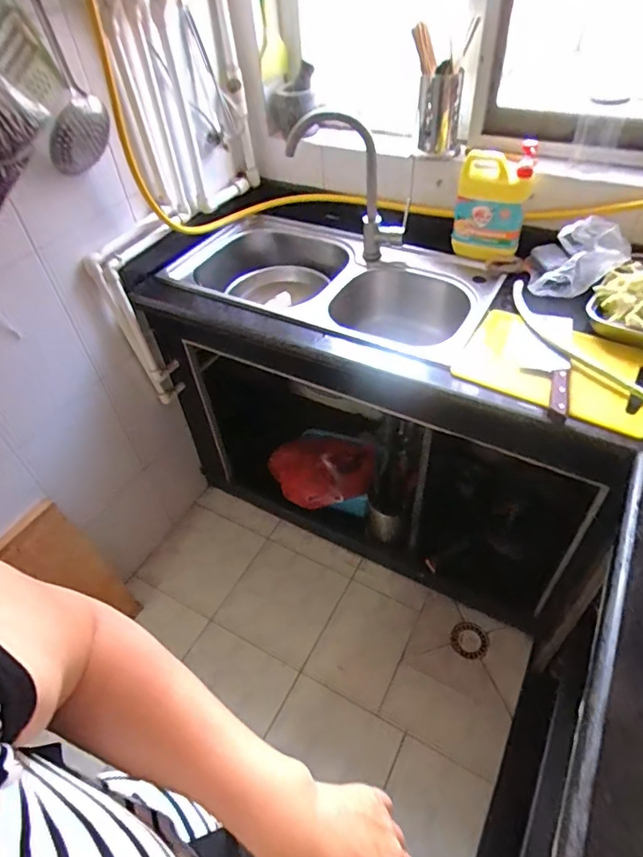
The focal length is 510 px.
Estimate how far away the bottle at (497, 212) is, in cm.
108.1
